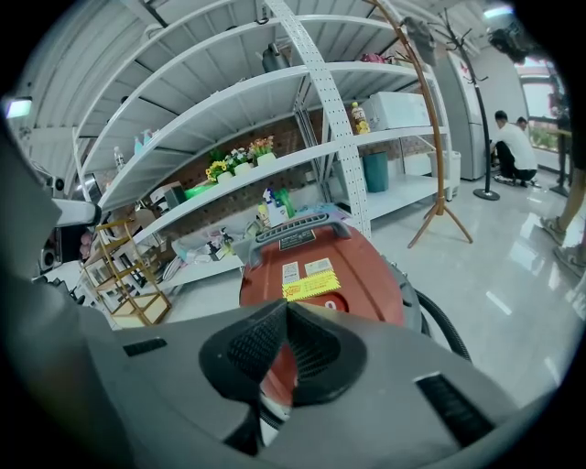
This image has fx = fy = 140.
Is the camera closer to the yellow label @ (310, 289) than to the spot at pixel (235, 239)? Yep.
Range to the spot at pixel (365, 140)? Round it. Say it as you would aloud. Fifty-eight centimetres.
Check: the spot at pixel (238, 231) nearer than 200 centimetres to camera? Yep.
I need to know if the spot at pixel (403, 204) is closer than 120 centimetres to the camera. Yep.
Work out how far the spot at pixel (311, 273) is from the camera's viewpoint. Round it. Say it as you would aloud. Sixteen centimetres.
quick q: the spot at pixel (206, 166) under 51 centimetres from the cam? Nope.
